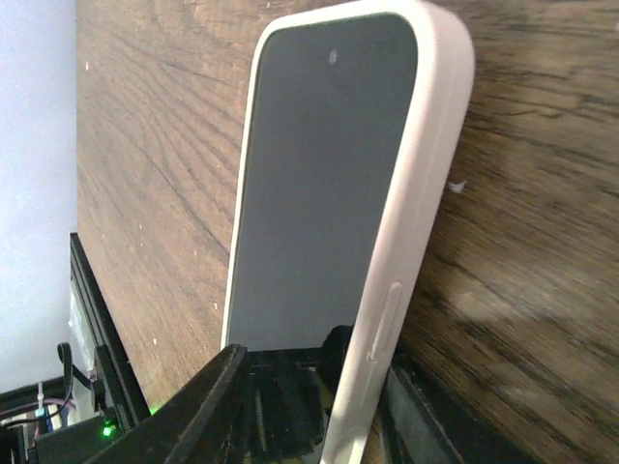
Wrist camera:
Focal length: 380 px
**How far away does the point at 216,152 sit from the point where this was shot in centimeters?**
16.3 cm

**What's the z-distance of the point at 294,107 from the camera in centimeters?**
9.9 cm

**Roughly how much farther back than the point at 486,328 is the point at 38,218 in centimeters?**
41.5 cm

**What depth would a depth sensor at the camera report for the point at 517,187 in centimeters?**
7.0 cm

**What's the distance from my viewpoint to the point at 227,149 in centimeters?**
15.5 cm

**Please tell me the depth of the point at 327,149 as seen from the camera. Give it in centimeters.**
9.0 cm

